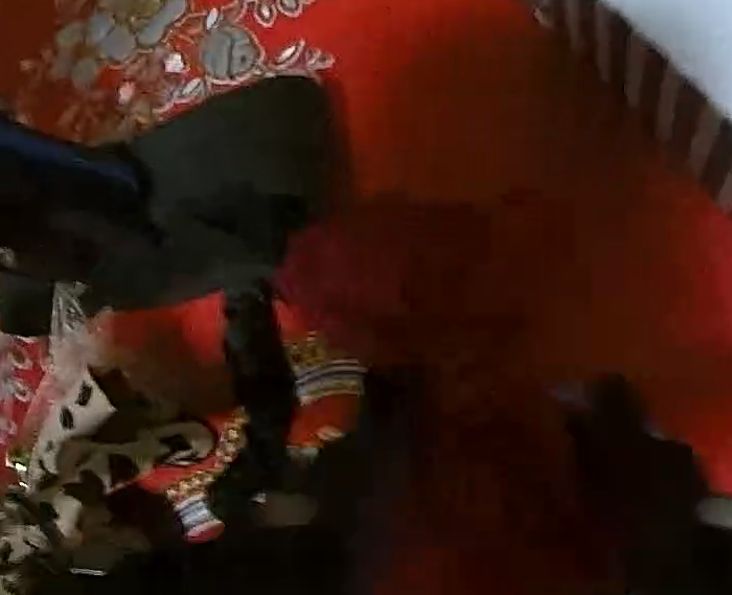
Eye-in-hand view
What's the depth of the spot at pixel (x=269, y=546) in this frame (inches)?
3.0 in
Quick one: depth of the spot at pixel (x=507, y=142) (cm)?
15.5 cm
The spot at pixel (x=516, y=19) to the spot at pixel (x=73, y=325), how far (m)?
0.142 m
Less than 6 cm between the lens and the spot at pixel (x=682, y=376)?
no
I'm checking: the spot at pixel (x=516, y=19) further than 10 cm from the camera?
yes
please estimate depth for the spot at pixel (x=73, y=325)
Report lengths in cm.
14.6 cm
